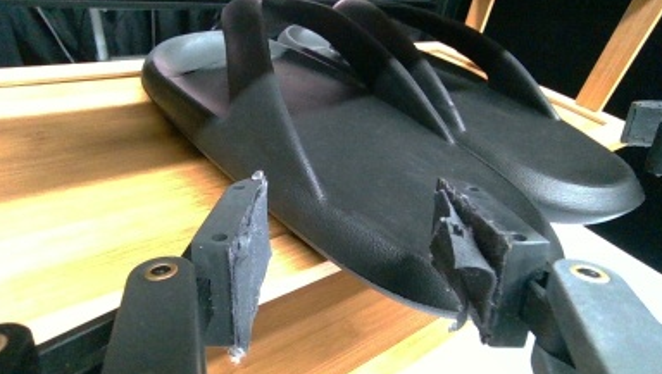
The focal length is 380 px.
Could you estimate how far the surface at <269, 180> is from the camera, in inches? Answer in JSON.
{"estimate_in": 5.5}
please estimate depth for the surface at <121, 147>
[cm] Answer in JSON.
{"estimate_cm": 19.1}
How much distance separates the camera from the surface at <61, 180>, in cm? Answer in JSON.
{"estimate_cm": 16.4}
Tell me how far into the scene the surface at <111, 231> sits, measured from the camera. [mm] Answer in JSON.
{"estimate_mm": 144}
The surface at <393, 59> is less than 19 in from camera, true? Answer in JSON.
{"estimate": true}
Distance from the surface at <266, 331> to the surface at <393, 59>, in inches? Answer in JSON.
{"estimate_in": 9.5}
